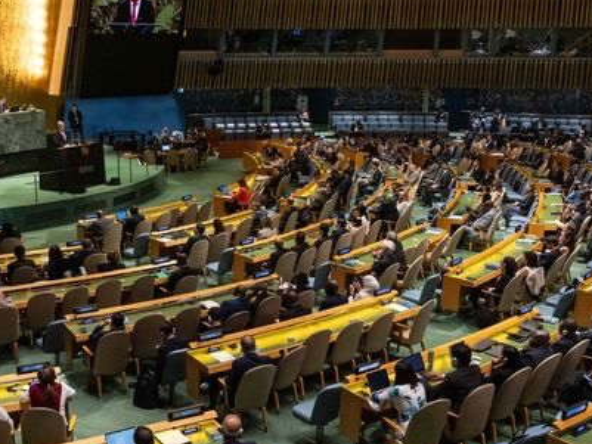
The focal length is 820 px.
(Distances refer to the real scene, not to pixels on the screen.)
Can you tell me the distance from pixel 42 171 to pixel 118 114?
9740 mm

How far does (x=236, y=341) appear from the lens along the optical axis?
9470 millimetres

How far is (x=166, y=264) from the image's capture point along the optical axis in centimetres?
1313

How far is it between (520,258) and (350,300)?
3.57 meters

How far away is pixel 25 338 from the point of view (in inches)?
452

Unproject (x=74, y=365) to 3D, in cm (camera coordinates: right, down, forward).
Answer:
(-293, 190, 1068)

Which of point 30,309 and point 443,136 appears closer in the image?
point 30,309

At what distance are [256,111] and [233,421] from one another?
29.7m

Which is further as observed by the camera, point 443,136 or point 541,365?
point 443,136

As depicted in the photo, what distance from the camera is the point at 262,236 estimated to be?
15433 mm

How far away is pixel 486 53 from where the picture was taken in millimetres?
34283

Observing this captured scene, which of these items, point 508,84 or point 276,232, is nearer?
point 276,232

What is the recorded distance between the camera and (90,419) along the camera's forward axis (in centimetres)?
910

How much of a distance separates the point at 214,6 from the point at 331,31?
562cm

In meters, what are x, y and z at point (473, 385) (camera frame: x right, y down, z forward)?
(1.70, 1.58, 8.19)

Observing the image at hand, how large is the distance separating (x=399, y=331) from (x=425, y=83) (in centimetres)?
2460

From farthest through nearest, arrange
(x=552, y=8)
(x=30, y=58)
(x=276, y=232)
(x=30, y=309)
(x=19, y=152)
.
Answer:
(x=552, y=8) → (x=30, y=58) → (x=19, y=152) → (x=276, y=232) → (x=30, y=309)

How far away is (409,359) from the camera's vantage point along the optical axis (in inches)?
327

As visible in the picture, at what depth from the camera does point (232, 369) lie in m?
8.72

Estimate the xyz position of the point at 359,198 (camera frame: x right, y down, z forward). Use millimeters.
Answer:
(1710, -649, 22836)

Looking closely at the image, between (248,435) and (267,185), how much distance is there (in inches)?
544

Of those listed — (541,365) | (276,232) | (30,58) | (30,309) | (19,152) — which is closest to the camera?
(541,365)

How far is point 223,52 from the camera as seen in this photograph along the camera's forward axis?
1312 inches
